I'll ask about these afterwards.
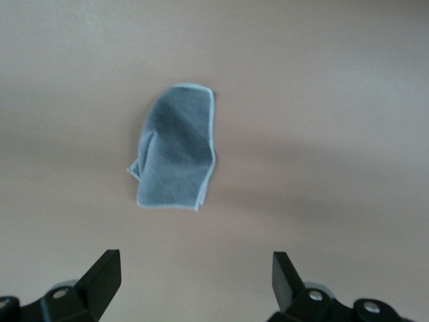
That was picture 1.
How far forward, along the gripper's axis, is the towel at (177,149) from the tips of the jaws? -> ~26.9 centimetres.
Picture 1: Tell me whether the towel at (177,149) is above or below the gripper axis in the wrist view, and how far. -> 5.0 centimetres up.
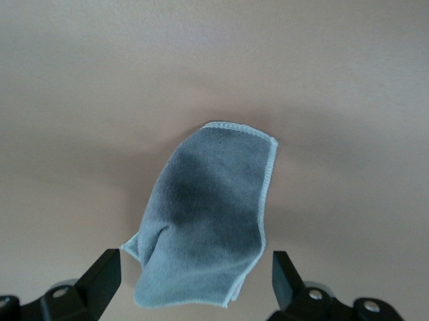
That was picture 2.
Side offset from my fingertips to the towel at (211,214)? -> 0.7 centimetres to the right.
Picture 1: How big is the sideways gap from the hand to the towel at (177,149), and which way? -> 4.9 centimetres to the left.
